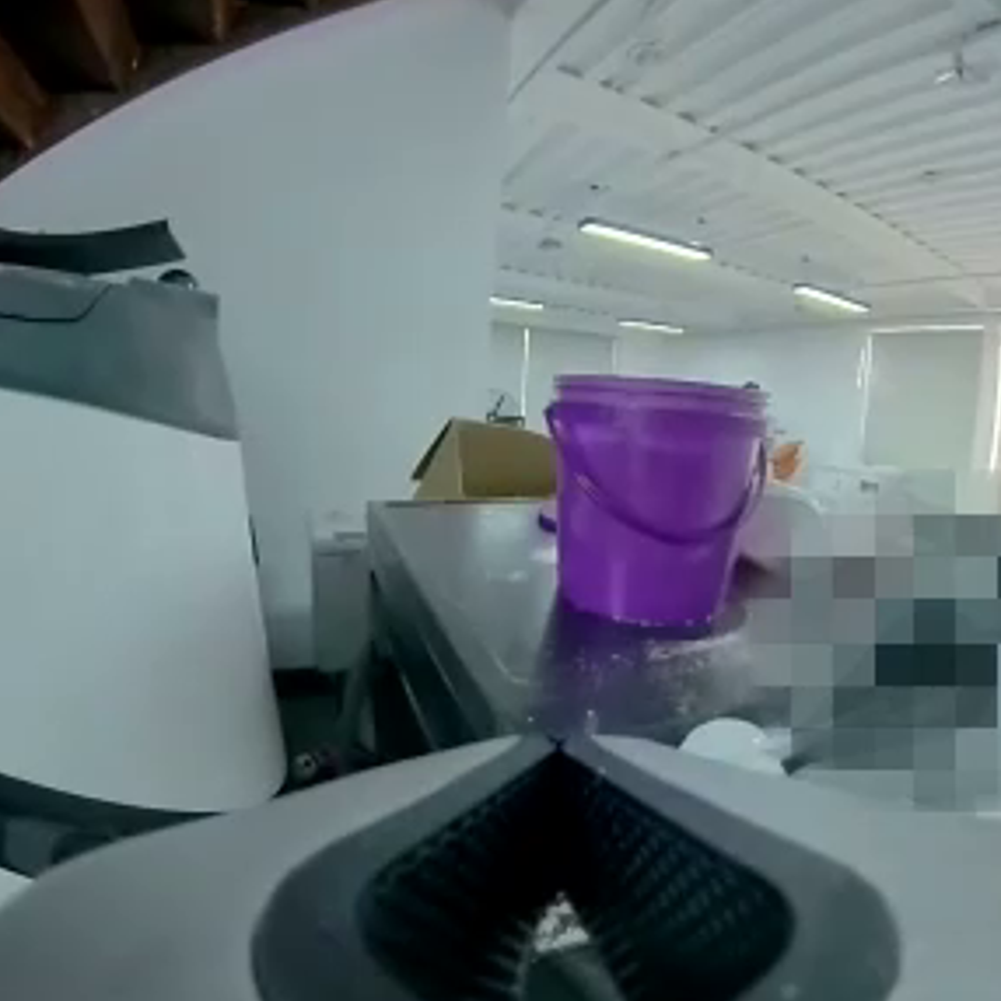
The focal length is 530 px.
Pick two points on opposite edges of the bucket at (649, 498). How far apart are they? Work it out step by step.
Real size ~ 14.0 cm
Edge pixels: (558, 505), (757, 505)
Size in pixels = 757 - 558 = 199 px
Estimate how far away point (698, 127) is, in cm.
253.2
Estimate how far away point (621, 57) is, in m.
1.99
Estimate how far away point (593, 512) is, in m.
0.35
